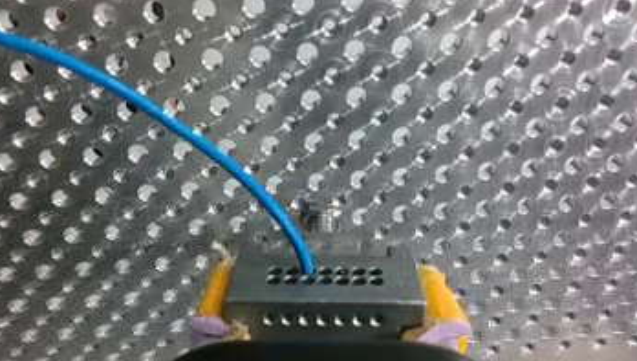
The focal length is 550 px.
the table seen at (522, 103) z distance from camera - 240 millimeters
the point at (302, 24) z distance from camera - 225 millimeters
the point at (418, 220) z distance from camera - 263 millimeters
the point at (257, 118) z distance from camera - 240 millimeters
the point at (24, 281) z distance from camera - 274 millimeters
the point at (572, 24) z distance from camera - 226 millimeters
